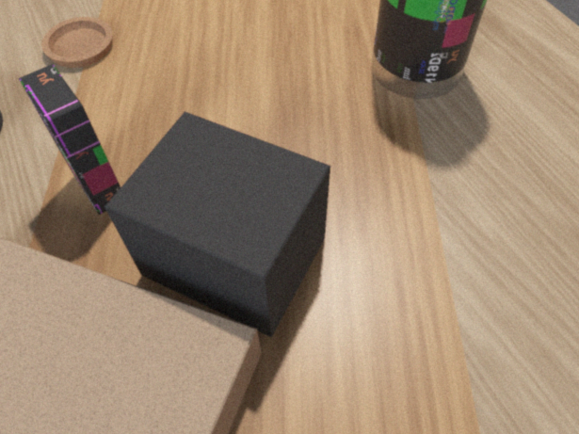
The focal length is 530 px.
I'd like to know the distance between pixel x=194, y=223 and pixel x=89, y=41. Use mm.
245 millimetres
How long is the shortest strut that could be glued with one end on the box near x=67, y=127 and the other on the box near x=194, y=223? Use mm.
38 millimetres
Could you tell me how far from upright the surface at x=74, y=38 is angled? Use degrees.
90°
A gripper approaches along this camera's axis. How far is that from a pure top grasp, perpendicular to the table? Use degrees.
34°
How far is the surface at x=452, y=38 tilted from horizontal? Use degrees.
90°
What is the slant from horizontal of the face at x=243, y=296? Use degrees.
90°
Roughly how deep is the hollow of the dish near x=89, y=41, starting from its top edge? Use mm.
6 millimetres
